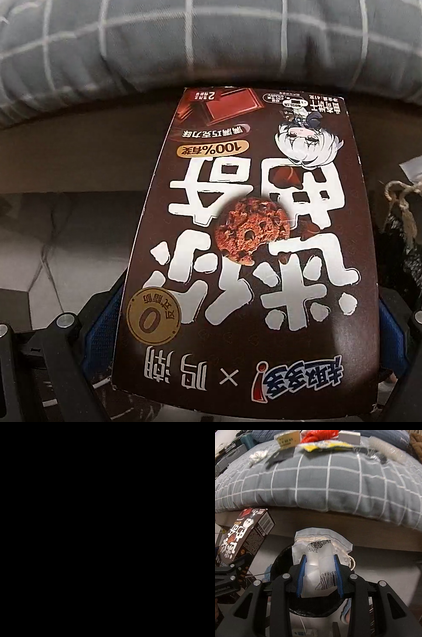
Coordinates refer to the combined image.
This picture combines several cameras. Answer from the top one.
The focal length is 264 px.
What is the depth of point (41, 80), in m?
0.121
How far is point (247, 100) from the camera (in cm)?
13.3
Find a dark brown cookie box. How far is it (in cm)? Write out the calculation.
Position in the image: (249, 240)
Endpoints: (221, 251), (279, 206)
Span in pixels = sqrt((279 - 221)**2 + (251 - 206)**2) = 73 px
Actual span ~ 2.7 cm
Distance = focal length * actual span / span in pixels = 264 * 2.7 / 73 = 9.8 cm
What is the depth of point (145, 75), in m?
0.128
